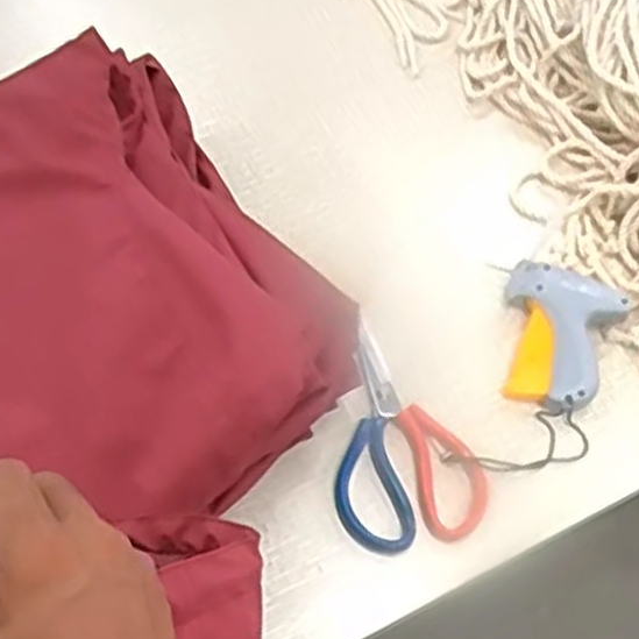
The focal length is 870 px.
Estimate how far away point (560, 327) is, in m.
0.672
